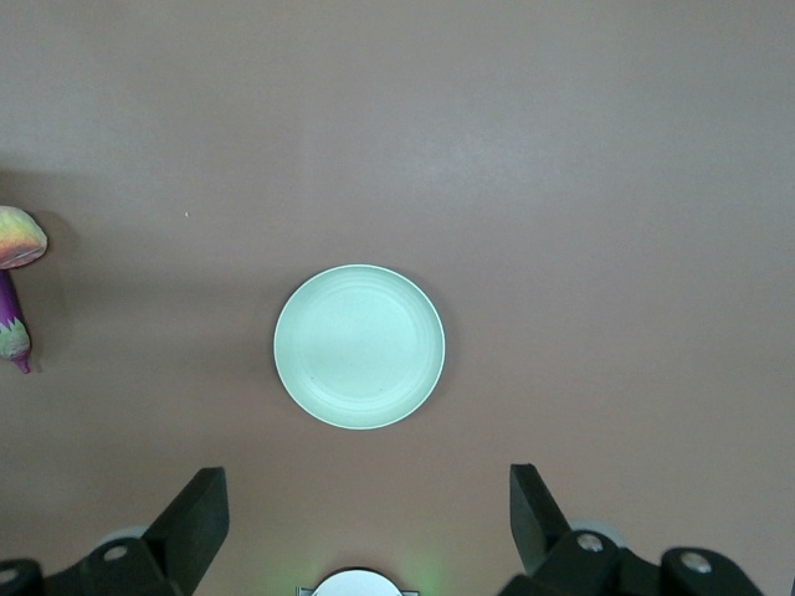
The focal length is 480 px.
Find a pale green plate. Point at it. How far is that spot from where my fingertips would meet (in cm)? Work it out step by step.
Where the fingertips would meet: at (368, 474), depth ≈ 16.4 cm
Pale green plate: at (360, 334), depth ≈ 64.4 cm
Forward = object depth - fingertip depth = 64.4 - 16.4 = 48.0 cm
Right of the fingertips ≈ -4.2 cm
Down from the fingertips ≈ -1.3 cm
Straight-line distance = √(forward² + right² + down²) = √(48.0² + (-4.2)² + (-1.3)²) = 48.2 cm
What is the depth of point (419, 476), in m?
0.691
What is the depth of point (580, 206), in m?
0.623
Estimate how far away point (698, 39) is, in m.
0.586
